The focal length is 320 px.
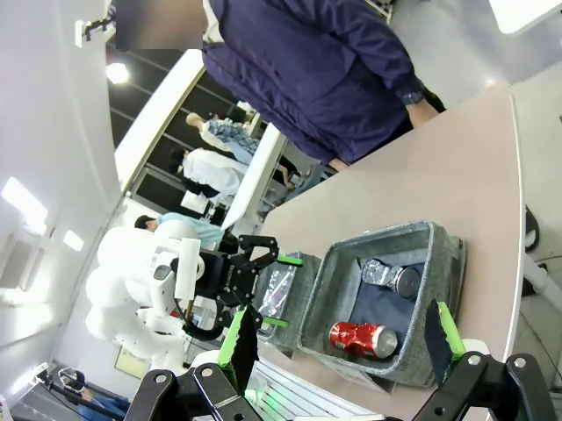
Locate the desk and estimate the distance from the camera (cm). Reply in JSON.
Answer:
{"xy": [457, 175], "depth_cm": 48.8}

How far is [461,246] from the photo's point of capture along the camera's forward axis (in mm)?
410

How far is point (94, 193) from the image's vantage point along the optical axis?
13.629 ft

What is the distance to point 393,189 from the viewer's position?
653 millimetres

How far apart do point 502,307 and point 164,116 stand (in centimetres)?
669.1

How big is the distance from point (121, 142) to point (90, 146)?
2827 mm

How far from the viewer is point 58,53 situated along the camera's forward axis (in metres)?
1.749

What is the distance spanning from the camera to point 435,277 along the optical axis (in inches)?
14.77

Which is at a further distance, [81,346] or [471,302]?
[81,346]

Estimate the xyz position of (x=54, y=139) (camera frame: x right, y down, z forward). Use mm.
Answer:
(-2019, -730, 2358)

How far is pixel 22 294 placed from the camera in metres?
2.660

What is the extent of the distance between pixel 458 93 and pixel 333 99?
1.697 meters

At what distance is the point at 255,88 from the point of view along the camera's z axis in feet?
2.740

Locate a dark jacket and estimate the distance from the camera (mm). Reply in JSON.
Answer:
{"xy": [325, 71], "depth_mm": 706}

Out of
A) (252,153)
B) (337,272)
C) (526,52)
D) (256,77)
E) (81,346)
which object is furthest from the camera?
(81,346)

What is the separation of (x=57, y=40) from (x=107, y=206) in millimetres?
3944

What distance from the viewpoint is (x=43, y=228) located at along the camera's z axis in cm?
281.4

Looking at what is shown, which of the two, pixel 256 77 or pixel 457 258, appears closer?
pixel 457 258

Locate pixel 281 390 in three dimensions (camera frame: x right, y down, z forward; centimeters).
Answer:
(1.6, 54.5, 92.7)
